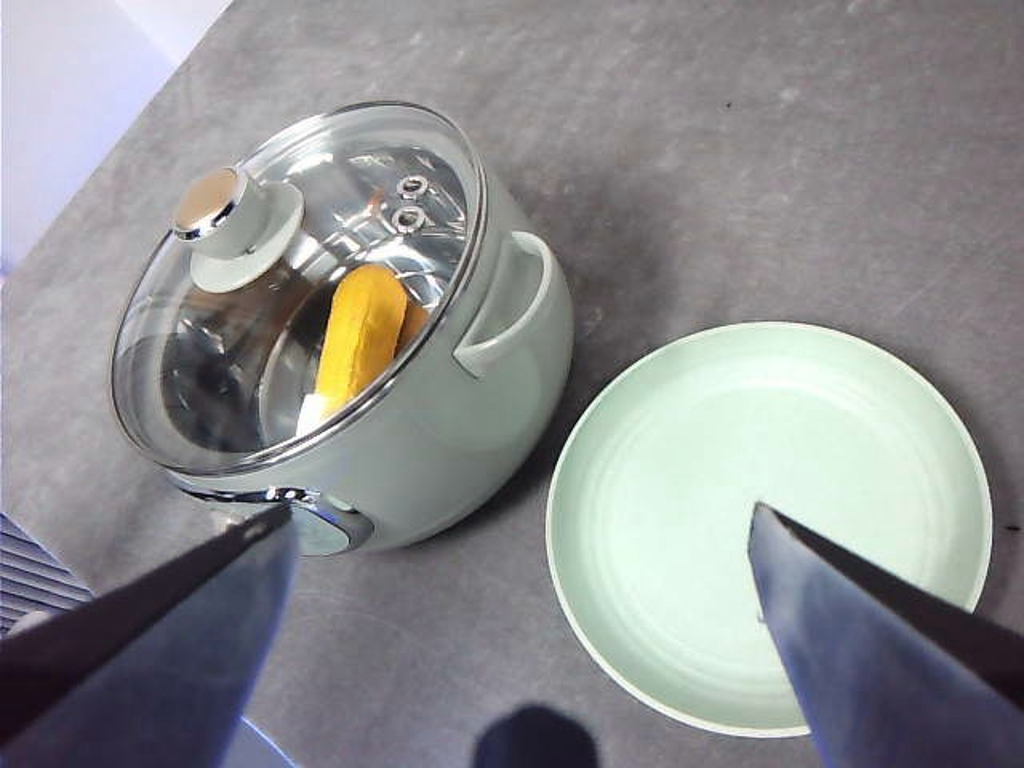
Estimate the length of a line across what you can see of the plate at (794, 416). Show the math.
Actual size: about 20.0 cm
Edges: (586, 649), (933, 389)
Size in the image = sqrt((933 - 586)^2 + (649 - 389)^2) = 434 px
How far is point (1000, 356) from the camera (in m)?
0.351
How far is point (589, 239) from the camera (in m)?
0.509
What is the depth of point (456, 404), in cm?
35.4
